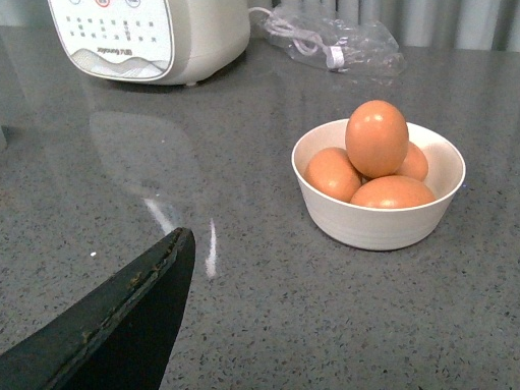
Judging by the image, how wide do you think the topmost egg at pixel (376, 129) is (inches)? 1.6 in
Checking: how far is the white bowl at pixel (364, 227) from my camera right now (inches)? 9.6 in
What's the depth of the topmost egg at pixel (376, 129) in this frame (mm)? 253 mm
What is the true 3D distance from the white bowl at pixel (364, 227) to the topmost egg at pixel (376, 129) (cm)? 6.0 cm
